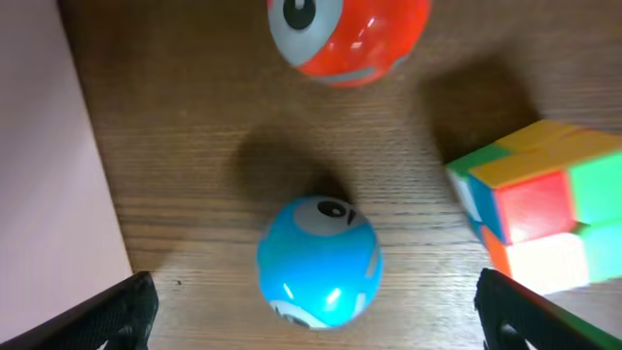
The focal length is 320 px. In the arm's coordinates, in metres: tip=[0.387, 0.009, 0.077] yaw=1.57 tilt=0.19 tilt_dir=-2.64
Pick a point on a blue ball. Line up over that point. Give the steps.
Blue ball: at (318, 249)
Where the gripper would land: (316, 234)
Offset right in the image ≈ 0.001 m
Offset up in the image ≈ -0.005 m
Image right, in the arm's axes = (cos(yaw), sin(yaw)) = (cos(1.57), sin(1.57)) = (0.001, 1.000)
Image up, in the arm's axes = (-sin(yaw), cos(yaw)) = (-1.000, 0.001)
Move = offset right × image right + offset up × image up = 0.001 × (0.001, 1.000) + (-0.005) × (-1.000, 0.001) = (0.005, 0.001) m
Goal = tip + move = (0.387, 0.009) + (0.005, 0.001) = (0.392, 0.010) m
Length of the move = √(0.005² + 0.001²) = 0.005 m
Lined up to begin with (within 0.02 m)? 0.005 < 0.02, so yes
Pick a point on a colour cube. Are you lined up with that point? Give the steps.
Colour cube: at (536, 184)
Where the gripper would land: (316, 234)
Offset right in the image ≈ 0.080 m
Offset up in the image ≈ 0.025 m
Image right, in the arm's axes = (cos(yaw), sin(yaw)) = (cos(1.57), sin(1.57)) = (0.001, 1.000)
Image up, in the arm's axes = (-sin(yaw), cos(yaw)) = (-1.000, 0.001)
Move = offset right × image right + offset up × image up = 0.080 × (0.001, 1.000) + 0.025 × (-1.000, 0.001) = (-0.025, 0.080) m
Goal = tip + move = (0.387, 0.009) + (-0.025, 0.080) = (0.362, 0.089) m
Length of the move = √((-0.025)² + 0.080²) = 0.084 m
Lined up (within 0.02 m)? 0.084 ≥ 0.02, so no
